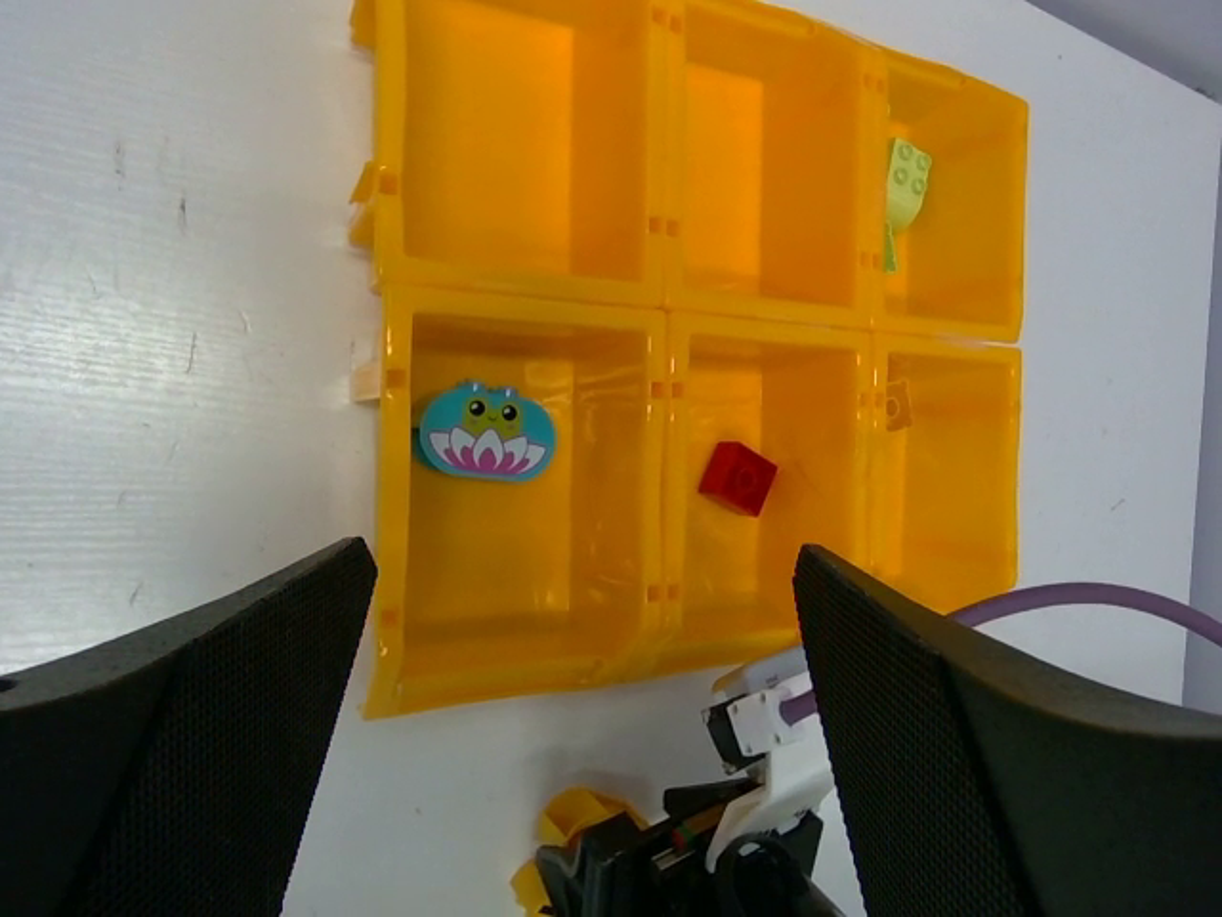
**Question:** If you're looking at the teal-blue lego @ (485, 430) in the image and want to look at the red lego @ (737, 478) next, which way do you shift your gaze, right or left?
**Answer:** right

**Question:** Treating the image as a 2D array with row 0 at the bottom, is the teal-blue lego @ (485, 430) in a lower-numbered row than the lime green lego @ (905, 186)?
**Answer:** yes

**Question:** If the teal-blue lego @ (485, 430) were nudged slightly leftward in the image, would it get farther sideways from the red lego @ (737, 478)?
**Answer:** yes

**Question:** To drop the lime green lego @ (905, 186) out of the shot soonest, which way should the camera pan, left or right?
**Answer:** left

